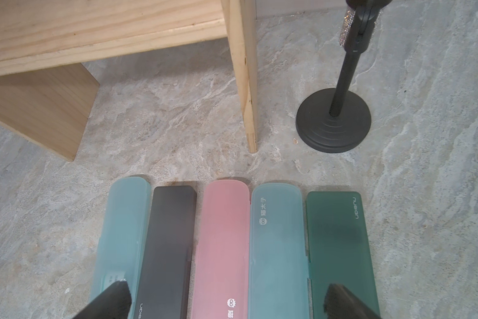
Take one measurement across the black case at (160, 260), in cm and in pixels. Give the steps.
Physical size ≈ 7.5 cm
Edge pixels: (143, 258), (190, 264)
Size in the image = √((190 - 143)² + (264 - 258)²) = 47 px
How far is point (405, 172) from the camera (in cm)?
30.1
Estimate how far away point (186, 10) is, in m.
0.187
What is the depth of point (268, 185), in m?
0.322
